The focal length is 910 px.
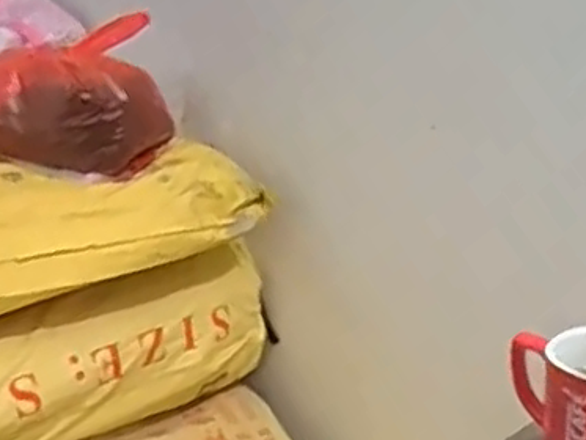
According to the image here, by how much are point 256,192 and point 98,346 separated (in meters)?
0.298

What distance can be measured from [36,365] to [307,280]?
2.003 ft

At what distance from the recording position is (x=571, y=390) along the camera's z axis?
596 mm

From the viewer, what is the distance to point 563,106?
1423 millimetres

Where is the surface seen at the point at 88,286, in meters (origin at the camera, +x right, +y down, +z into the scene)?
(-0.264, 0.087, 1.211)

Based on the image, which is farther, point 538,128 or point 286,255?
point 286,255

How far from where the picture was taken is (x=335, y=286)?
167.1 centimetres

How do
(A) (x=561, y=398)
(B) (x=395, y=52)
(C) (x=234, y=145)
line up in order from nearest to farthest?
(A) (x=561, y=398) < (B) (x=395, y=52) < (C) (x=234, y=145)

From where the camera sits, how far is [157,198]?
1220mm

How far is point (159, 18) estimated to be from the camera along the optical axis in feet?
4.463

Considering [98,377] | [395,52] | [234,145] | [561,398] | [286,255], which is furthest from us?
[286,255]

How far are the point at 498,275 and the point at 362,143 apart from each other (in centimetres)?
35.2

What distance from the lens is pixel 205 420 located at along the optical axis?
136.5cm

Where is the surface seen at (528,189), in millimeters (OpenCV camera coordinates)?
(397, -52, 1509)

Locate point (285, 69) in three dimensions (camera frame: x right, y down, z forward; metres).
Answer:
(-0.010, -0.226, 1.376)

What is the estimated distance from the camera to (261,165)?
152.0cm

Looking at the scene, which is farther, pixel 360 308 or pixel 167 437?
pixel 360 308

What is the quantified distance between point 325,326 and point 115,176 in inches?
23.11

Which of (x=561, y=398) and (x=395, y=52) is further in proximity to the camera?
(x=395, y=52)

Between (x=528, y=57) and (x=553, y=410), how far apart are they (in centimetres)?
86.6

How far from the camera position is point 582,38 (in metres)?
1.354

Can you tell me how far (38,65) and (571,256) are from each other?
911mm

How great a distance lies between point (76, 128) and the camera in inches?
48.86
